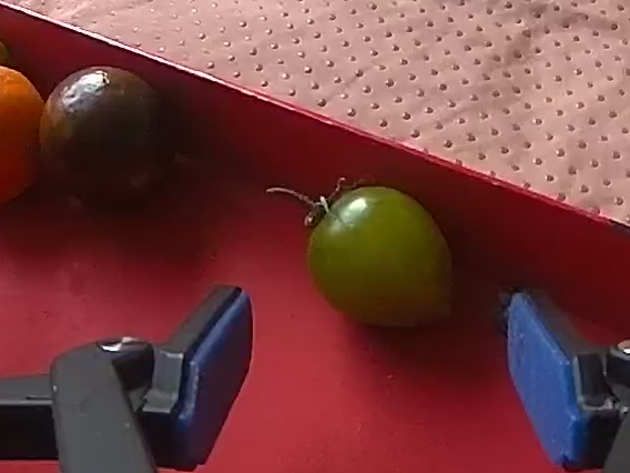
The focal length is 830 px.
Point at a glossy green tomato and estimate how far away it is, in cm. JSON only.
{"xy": [379, 257], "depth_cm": 17.9}
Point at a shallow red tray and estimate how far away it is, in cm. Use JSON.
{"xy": [355, 432], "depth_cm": 17.5}
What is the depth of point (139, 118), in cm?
20.8
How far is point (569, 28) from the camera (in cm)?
26.5
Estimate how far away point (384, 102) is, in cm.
24.6
